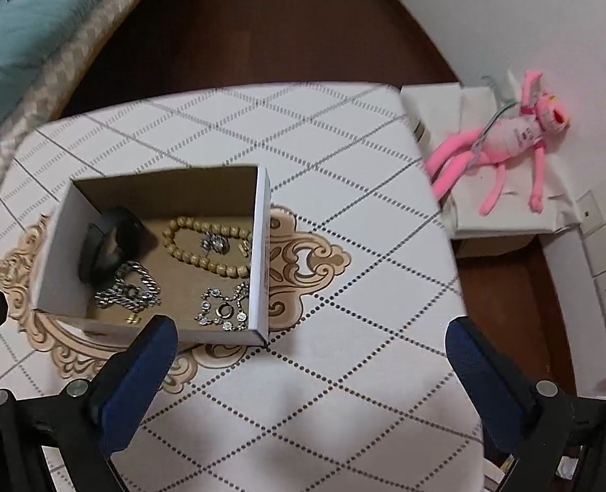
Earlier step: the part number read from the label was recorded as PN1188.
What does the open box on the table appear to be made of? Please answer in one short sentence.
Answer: The open box appears to be made of cardboard.
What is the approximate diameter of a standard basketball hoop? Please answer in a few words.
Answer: About 46 centimetres (18 inches)
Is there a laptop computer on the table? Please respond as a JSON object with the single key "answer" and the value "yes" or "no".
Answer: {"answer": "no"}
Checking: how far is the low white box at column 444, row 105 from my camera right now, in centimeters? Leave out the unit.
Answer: 68.4
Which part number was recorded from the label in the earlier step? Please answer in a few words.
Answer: PN1188
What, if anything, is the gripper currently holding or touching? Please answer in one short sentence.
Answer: The gripper is not holding anything.
